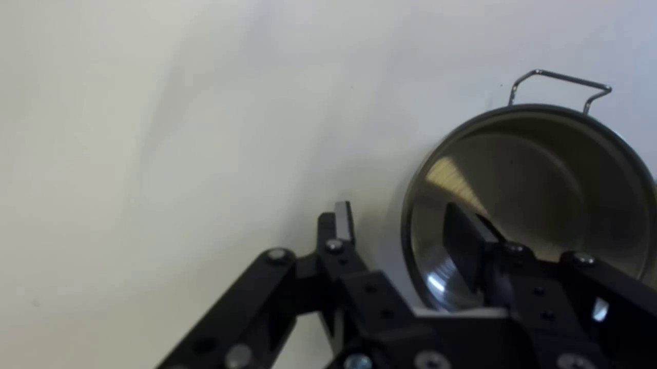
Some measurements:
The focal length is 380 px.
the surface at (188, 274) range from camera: 0.20 meters
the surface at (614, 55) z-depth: 0.19 meters
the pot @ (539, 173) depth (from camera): 0.18 meters
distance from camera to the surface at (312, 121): 0.20 meters
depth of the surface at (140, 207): 0.20 meters
